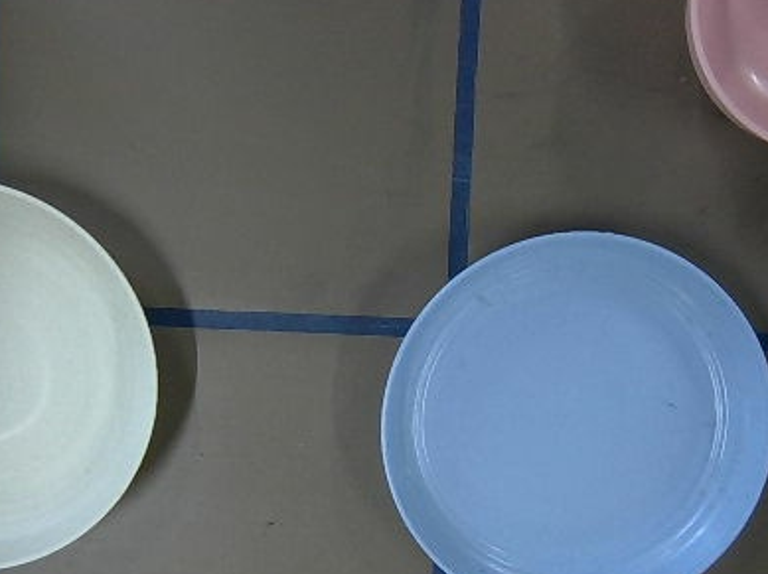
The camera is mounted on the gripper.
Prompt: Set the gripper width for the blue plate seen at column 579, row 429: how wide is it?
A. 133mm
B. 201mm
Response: B

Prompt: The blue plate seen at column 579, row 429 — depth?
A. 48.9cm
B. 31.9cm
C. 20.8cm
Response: A

